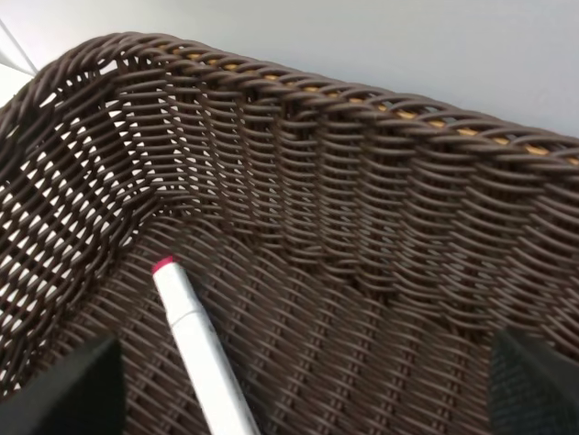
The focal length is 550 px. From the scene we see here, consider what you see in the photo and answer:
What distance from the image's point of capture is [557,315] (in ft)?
1.01

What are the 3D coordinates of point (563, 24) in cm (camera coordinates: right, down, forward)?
(13.5, -9.5, 27.6)

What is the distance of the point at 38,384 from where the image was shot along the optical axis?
0.10m

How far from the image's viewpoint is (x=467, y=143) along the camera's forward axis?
0.27 metres

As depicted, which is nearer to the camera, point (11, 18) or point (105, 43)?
point (105, 43)

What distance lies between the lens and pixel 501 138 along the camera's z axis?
264 mm

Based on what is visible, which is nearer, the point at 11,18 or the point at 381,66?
the point at 381,66

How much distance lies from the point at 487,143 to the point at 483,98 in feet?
0.25

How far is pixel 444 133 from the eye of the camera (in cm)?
27.0

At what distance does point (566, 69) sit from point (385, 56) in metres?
0.10

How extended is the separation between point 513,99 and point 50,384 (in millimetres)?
293

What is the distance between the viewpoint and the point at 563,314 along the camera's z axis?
30.5cm

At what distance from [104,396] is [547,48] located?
27.2 centimetres

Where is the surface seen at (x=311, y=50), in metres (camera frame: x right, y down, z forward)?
(0.014, -0.109, 0.362)

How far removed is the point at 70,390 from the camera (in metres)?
0.10

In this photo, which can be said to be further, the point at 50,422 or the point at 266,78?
the point at 266,78

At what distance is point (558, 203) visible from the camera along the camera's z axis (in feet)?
0.87

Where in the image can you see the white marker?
(203, 350)
